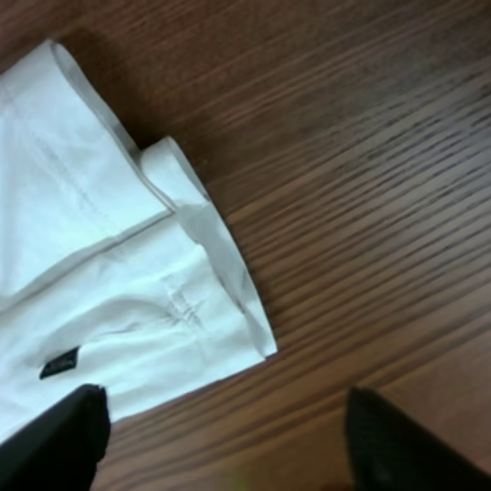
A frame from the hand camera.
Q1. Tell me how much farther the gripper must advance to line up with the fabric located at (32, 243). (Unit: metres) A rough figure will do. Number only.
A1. 0.09

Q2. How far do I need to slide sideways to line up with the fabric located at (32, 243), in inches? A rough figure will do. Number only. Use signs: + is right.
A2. -3

